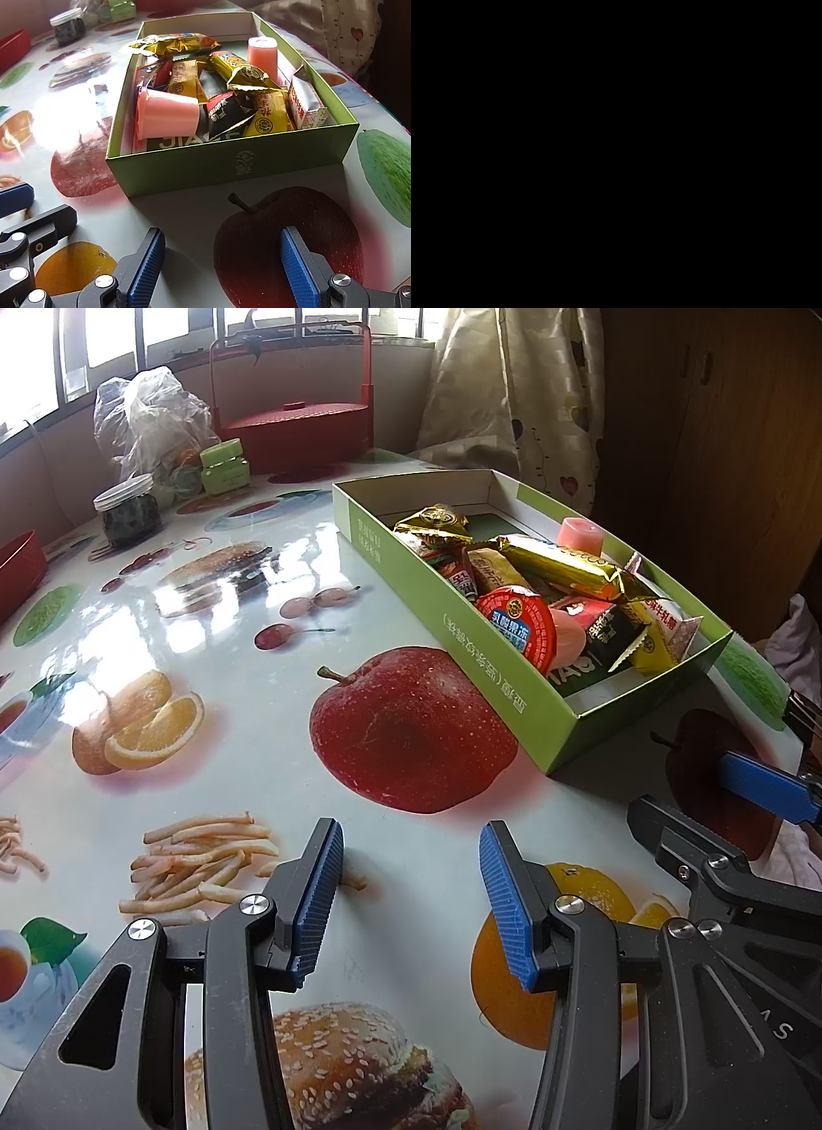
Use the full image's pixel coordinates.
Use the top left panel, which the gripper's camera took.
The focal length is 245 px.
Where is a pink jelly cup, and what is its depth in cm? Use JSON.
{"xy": [164, 116], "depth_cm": 15.0}
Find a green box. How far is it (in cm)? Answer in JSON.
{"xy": [233, 165], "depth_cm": 13.9}
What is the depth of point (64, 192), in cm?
14.9
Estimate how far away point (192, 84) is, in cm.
18.7
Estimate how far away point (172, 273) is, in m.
0.117
